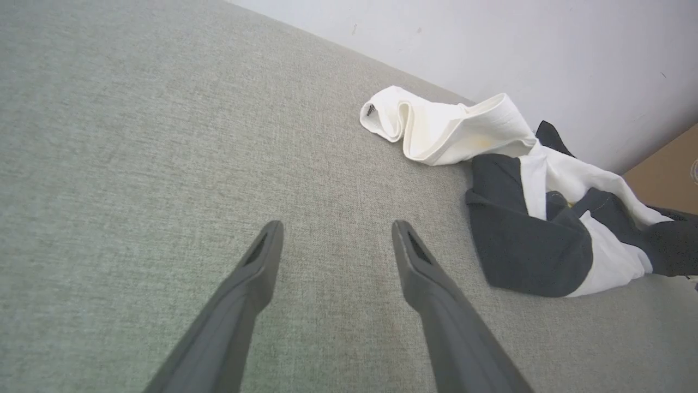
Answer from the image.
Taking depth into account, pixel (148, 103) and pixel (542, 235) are 26 centimetres apart.
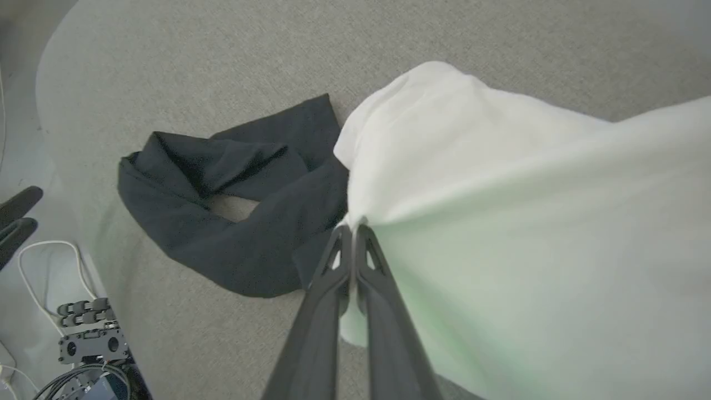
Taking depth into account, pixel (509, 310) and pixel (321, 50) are 21 centimetres apart.
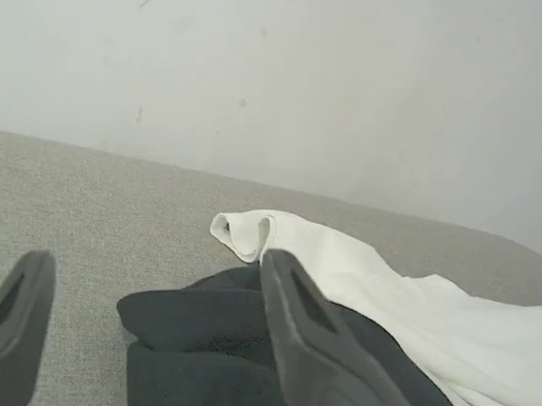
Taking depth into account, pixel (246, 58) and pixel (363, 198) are 30 centimetres apart.
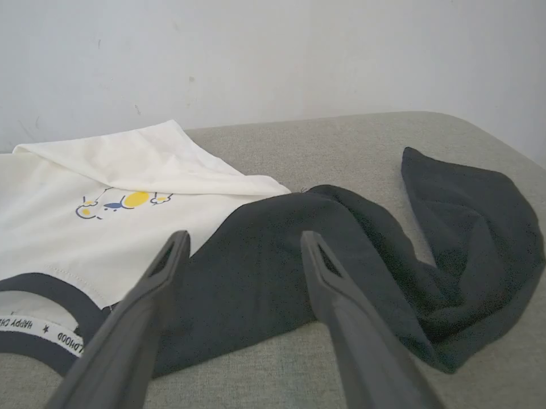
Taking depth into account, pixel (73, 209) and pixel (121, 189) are 5 centimetres apart.
